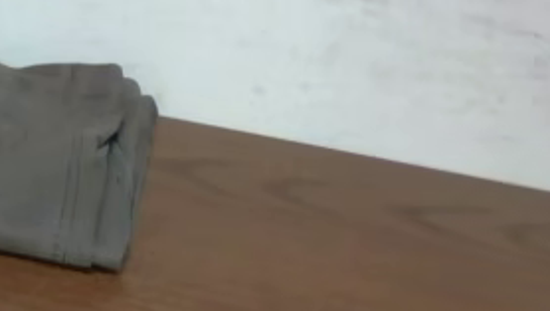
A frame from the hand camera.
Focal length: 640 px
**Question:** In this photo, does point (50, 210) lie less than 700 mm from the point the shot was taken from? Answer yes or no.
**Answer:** yes

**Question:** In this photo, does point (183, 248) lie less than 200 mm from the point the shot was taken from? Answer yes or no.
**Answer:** no

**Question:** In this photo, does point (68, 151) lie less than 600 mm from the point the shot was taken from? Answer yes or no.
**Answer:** yes

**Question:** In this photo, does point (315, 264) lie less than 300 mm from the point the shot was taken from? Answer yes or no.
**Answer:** no

